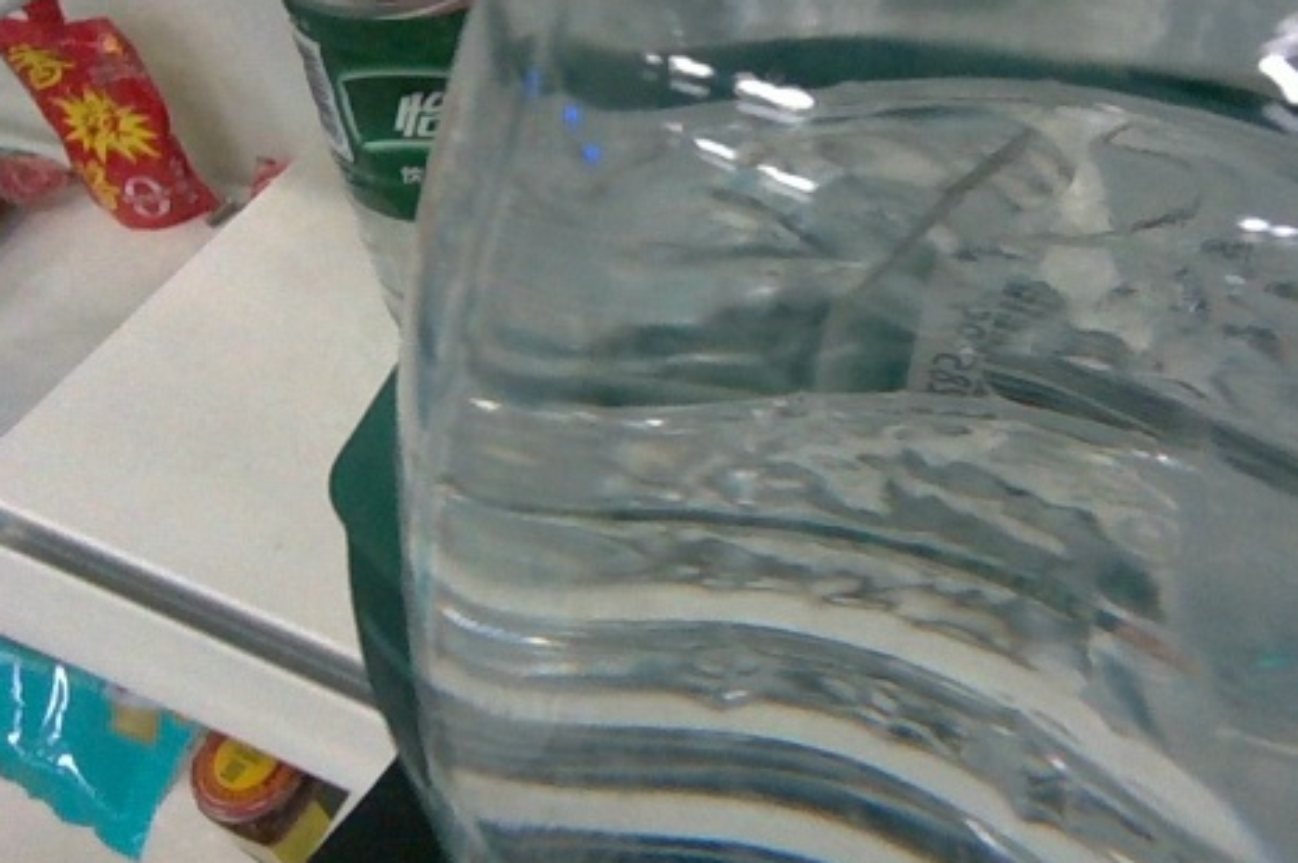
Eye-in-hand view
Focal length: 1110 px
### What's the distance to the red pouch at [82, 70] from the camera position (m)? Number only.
0.653

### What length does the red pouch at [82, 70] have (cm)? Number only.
16.0

